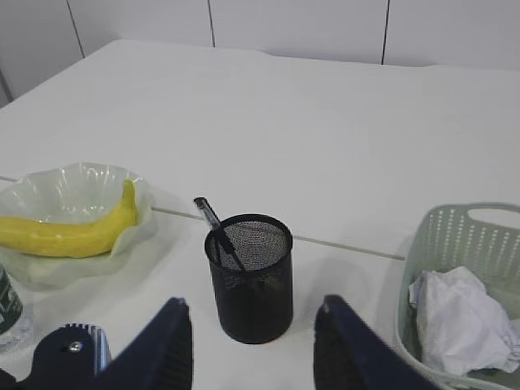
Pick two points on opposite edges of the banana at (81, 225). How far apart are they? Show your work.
True span ≈ 16.4 cm
Opposite edges: (5, 246), (137, 210)
Span in pixels = sqrt((137 - 5)^2 + (246 - 210)^2) = 137 px
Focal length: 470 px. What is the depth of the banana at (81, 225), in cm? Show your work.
Distance = focal length * true span / span in pixels = 470 * 16.4 / 137 = 56.3 cm
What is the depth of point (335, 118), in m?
0.830
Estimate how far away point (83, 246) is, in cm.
56.9
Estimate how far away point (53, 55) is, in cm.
138.1
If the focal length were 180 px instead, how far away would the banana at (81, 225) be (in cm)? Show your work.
Distance = focal length * true span / span in pixels = 180 * 16.4 / 137 = 21.5 cm
